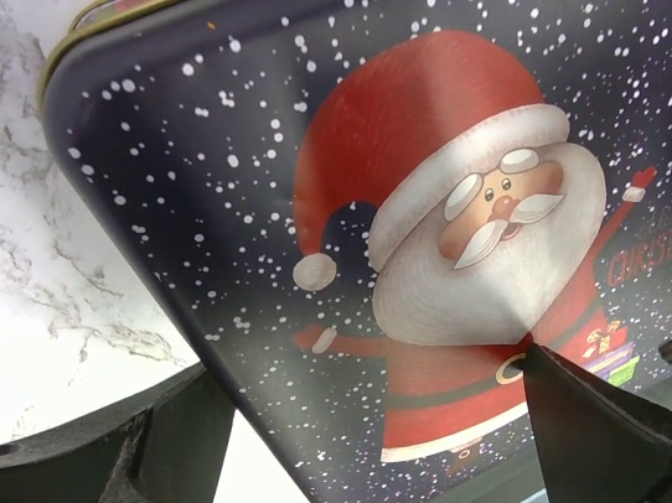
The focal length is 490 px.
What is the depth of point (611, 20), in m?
0.093
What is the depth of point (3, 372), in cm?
14.8
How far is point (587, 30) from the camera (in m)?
0.093
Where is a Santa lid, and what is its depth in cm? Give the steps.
Location: (430, 114)
Opposite edges: (295, 220), (519, 63)
Size in the image = sqrt((519 - 295)^2 + (220 - 63)^2) = 274 px
Real size: about 5.2 cm
Distance from the camera = focal length * real size / size in the image = 490 * 5.2 / 274 = 9.3 cm
